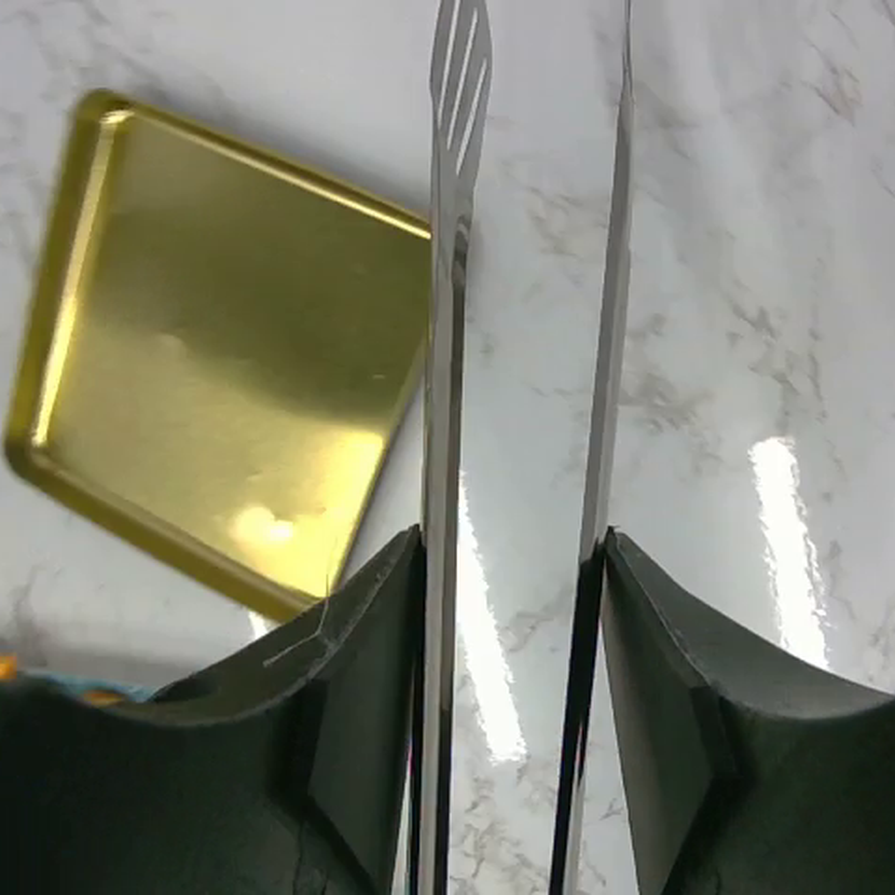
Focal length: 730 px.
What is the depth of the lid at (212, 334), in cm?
31.9
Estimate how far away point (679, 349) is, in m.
0.262
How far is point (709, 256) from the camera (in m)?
0.255
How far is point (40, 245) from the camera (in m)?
0.324
